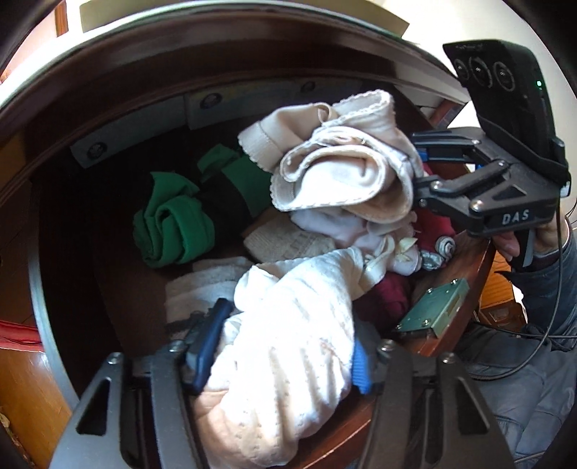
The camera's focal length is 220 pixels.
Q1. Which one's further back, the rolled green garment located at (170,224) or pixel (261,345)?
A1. rolled green garment located at (170,224)

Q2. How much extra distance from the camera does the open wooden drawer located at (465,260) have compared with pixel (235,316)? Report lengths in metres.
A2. 0.045

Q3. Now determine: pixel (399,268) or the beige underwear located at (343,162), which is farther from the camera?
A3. pixel (399,268)

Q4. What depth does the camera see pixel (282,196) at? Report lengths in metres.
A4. 0.119

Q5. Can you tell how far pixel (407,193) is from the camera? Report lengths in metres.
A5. 0.095

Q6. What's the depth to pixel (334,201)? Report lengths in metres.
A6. 0.104

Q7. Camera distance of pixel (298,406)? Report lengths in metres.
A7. 0.064

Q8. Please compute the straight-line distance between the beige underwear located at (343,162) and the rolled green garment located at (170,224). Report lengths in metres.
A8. 0.117

